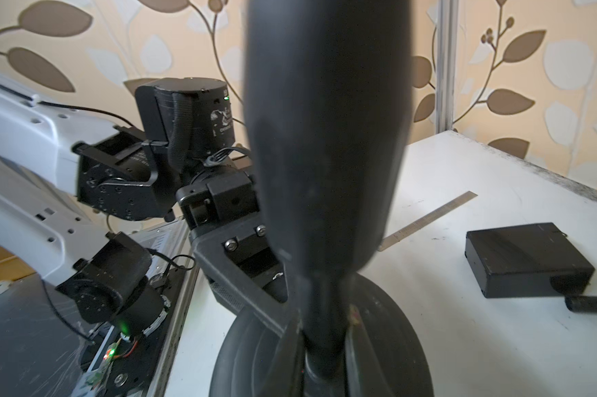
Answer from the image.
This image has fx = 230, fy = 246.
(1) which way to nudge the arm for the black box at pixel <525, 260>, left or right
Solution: It's right for the black box at pixel <525, 260>.
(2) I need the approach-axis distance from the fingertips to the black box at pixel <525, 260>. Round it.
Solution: 0.15 m more.
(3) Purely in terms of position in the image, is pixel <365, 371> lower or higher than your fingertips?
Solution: In the image, pixel <365, 371> appears lower than the fingertips.
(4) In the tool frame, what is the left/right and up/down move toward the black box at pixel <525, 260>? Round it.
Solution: Move 0.24 m right and 0.10 m down.
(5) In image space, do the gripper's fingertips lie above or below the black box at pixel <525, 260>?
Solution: The gripper's fingertips appear below the black box at pixel <525, 260> in the frame.
